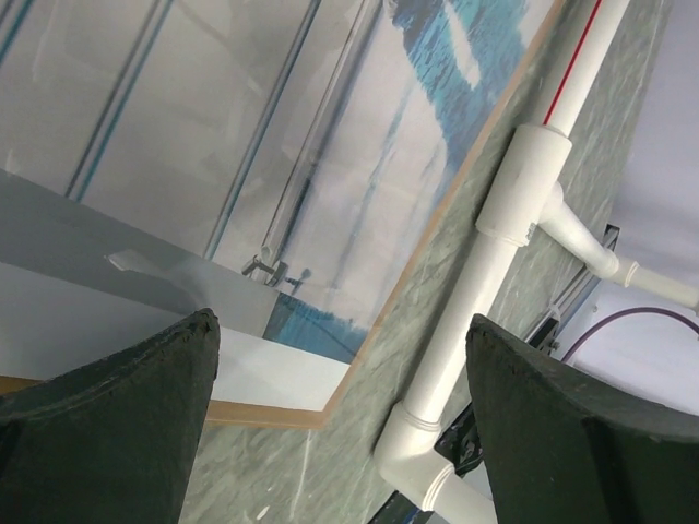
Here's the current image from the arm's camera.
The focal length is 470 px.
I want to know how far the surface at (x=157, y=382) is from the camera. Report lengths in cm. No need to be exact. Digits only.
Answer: 10
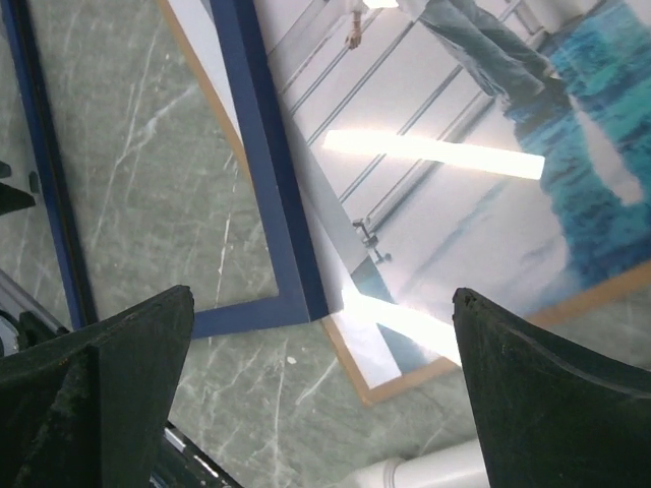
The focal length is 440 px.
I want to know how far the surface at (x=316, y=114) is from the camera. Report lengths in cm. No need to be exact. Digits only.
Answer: 28
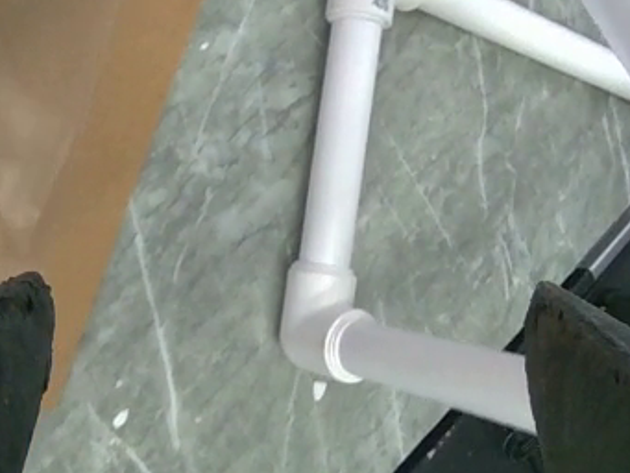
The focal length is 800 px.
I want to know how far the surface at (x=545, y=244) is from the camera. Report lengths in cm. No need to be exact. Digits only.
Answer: 51
